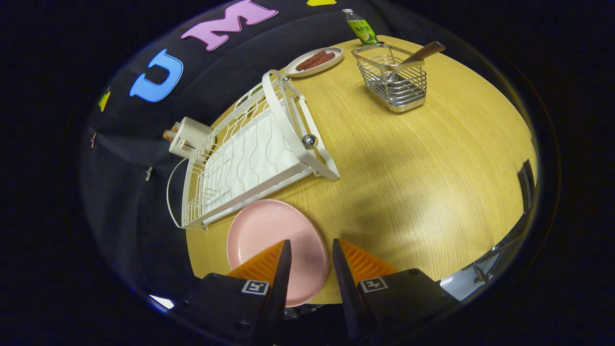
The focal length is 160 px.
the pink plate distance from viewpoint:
23 cm
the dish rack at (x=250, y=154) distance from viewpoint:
32 cm
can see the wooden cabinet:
False
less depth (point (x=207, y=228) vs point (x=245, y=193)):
Point (x=245, y=193)
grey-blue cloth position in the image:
Not in view
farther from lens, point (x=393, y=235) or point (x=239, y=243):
Point (x=239, y=243)
